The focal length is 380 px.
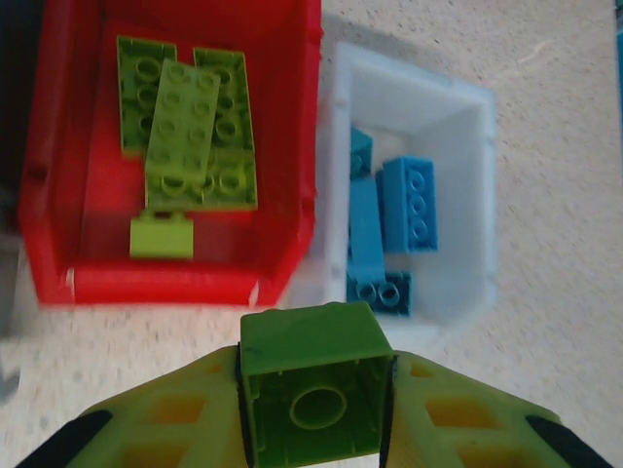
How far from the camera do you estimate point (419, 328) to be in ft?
0.83

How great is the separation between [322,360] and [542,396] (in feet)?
1.27

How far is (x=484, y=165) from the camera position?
0.804 ft

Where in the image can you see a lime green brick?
[316, 366]

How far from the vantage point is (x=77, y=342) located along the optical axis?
0.21 metres

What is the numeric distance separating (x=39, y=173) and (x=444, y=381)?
15.4 cm

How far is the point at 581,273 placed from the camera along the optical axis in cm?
40.7

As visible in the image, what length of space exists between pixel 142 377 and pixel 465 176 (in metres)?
0.24

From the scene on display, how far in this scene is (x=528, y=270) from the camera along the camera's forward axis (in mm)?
370

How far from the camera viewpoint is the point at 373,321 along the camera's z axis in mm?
90

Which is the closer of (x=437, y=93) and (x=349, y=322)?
(x=349, y=322)

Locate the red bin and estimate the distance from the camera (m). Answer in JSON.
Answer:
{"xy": [283, 264], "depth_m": 0.199}

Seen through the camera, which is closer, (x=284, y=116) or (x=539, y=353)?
(x=284, y=116)

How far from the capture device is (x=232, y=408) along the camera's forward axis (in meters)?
0.06

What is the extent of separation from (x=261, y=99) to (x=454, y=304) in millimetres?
187

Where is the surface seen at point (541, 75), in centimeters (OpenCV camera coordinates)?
(24.7, -16.9, 40.3)

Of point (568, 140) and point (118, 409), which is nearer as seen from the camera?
point (118, 409)

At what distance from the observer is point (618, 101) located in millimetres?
464

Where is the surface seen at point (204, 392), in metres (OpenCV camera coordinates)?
(-0.020, 0.029, 0.070)
